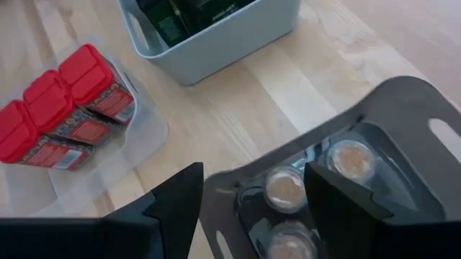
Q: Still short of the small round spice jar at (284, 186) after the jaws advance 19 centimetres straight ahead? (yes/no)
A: No.
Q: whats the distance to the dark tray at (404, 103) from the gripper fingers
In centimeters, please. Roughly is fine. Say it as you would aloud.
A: Nineteen centimetres.
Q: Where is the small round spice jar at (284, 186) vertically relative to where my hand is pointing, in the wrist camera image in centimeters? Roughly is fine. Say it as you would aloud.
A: Six centimetres down.
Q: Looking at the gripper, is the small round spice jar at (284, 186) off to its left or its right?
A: Right.
